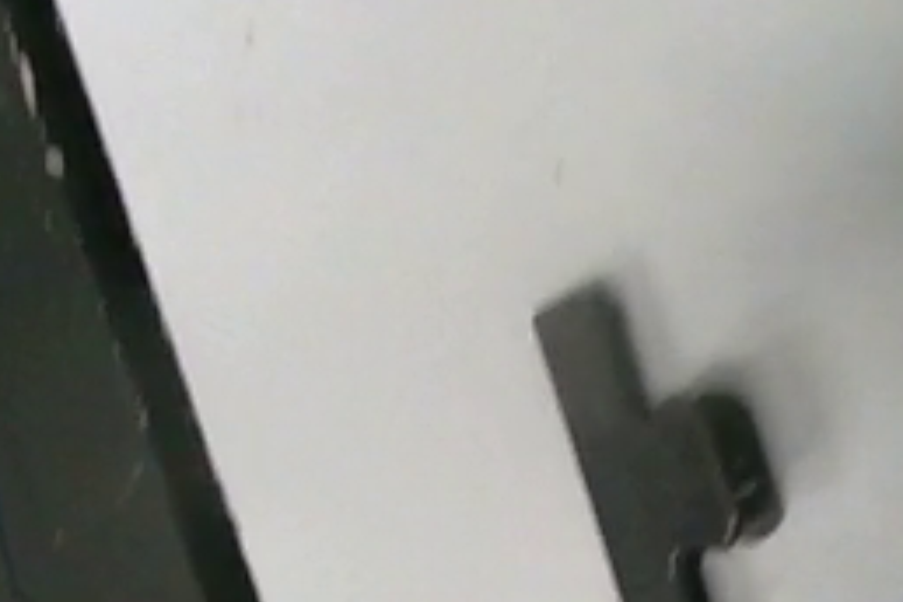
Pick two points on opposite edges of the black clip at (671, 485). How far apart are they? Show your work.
Real size ~ 4.3 cm
Edges: (594, 510), (767, 456)
Apparent size = sqrt((767 - 594)**2 + (510 - 456)**2) = 181 px
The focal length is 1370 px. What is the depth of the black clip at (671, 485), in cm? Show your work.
Distance from the camera = focal length * real size / apparent size = 1370 * 4.3 / 181 = 32.5 cm
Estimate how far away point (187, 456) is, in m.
0.378
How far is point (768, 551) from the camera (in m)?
0.318
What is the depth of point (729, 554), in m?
0.321
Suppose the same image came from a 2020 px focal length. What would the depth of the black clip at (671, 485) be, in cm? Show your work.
Distance from the camera = focal length * real size / apparent size = 2020 * 4.3 / 181 = 48.0 cm
